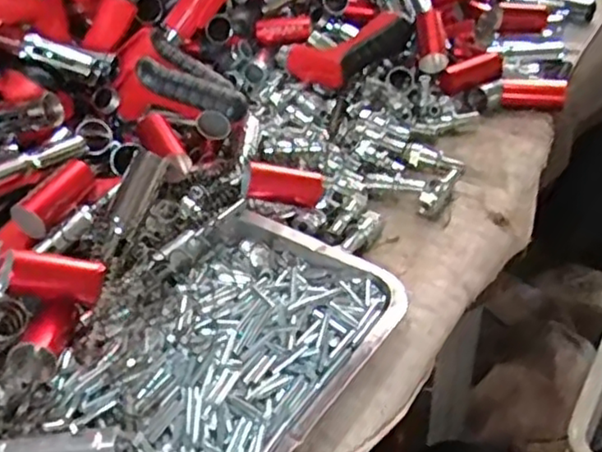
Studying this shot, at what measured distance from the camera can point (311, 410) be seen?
1.291ft

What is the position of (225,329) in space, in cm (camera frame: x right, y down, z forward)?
(-5.0, 6.8, 43.3)

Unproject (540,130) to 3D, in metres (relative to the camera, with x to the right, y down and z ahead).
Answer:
(0.240, -0.096, 0.667)

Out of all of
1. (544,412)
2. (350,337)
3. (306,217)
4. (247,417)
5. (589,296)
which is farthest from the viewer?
(589,296)

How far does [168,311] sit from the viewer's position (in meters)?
0.442

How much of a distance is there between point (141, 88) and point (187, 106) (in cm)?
5.2

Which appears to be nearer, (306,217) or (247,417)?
(247,417)

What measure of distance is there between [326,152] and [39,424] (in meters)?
0.352

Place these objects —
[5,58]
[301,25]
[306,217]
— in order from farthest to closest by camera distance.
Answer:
[301,25]
[5,58]
[306,217]

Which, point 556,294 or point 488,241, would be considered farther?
point 556,294

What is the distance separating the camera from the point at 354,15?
0.798 m

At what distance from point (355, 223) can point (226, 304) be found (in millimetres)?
144

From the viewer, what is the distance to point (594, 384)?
0.767m

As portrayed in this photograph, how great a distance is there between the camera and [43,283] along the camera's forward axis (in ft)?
1.390

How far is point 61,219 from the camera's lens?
0.460 meters

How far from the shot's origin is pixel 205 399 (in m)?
0.395

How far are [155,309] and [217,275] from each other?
0.183 feet

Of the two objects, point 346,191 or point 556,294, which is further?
point 556,294

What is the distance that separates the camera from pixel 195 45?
28.99 inches

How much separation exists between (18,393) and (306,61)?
45.2cm

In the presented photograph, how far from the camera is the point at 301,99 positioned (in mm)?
691

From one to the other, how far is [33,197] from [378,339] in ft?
0.848

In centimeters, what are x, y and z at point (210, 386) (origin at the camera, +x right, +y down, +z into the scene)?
(-5.6, 9.9, 40.3)
